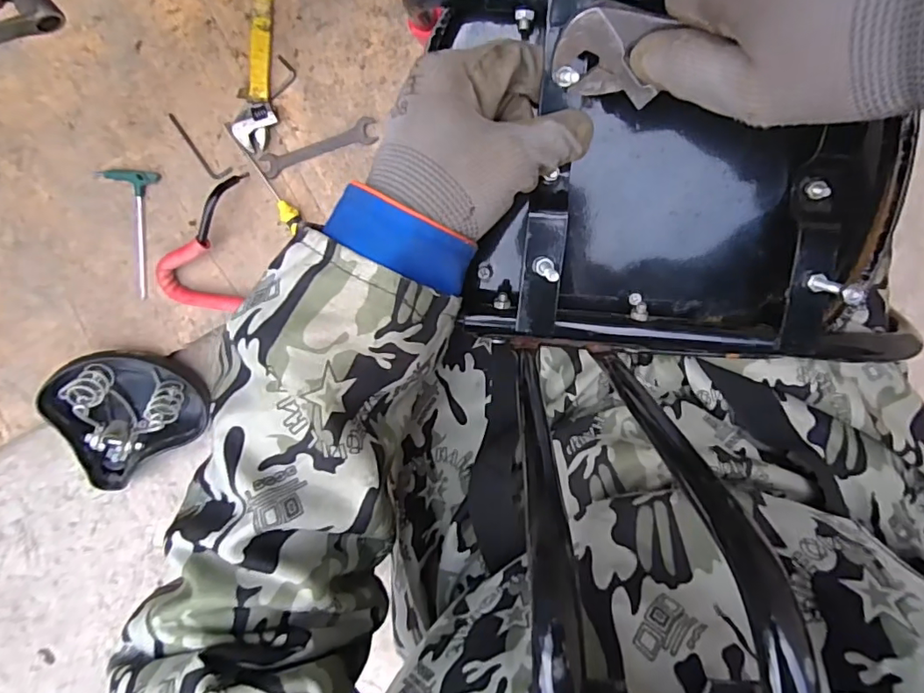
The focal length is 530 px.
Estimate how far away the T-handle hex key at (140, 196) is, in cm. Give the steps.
Opposite edges: (103, 170), (147, 296)
Actual size ~ 19.7 cm
Size in pixels = sqrt((147 - 103)**2 + (296 - 170)**2) = 133 px
Distance = focal length * actual size / size in pixels = 530 * 19.7 / 133 = 78.5 cm
